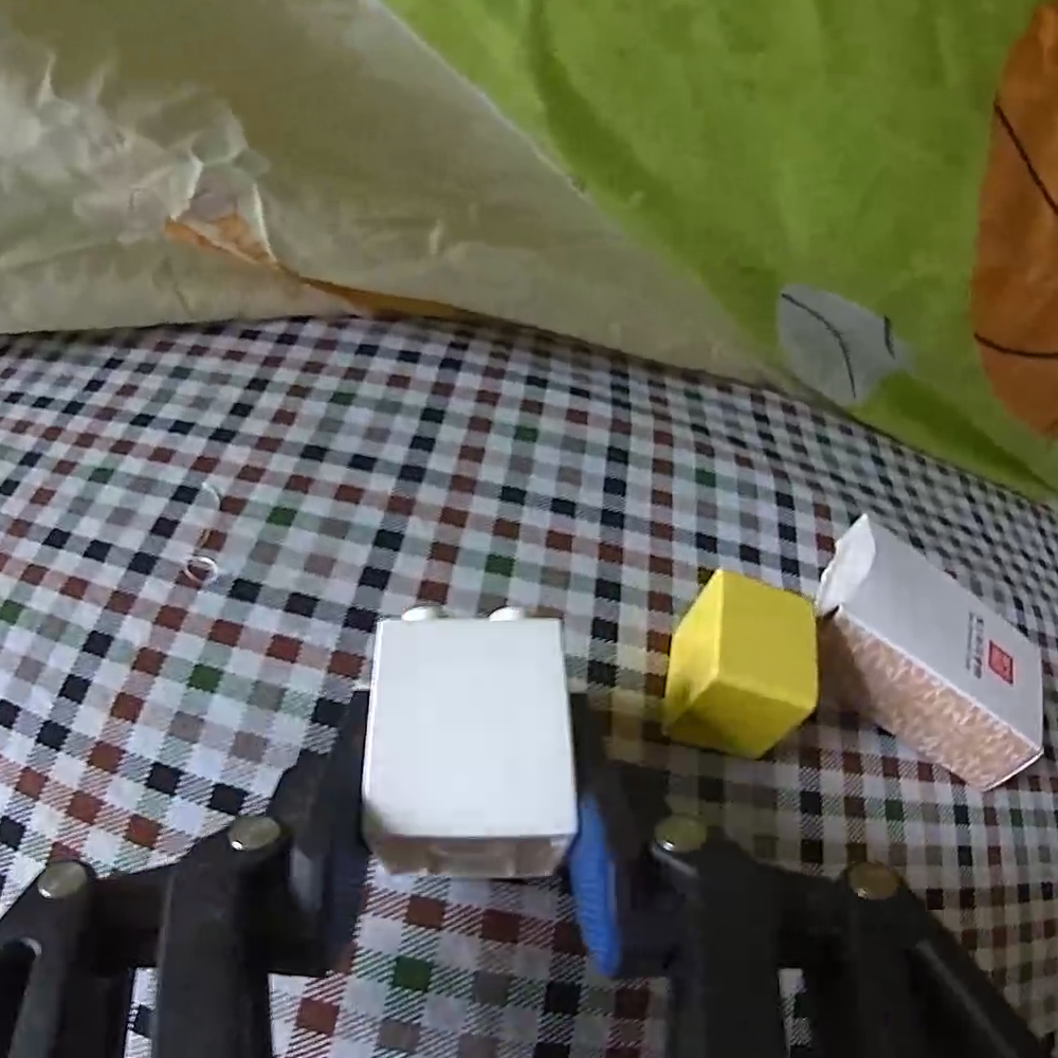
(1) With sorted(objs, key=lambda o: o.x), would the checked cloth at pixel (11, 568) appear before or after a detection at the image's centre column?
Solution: Before
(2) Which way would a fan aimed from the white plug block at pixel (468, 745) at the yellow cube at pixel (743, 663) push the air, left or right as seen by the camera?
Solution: Right
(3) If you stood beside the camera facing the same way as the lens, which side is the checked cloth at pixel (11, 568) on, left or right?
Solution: Left
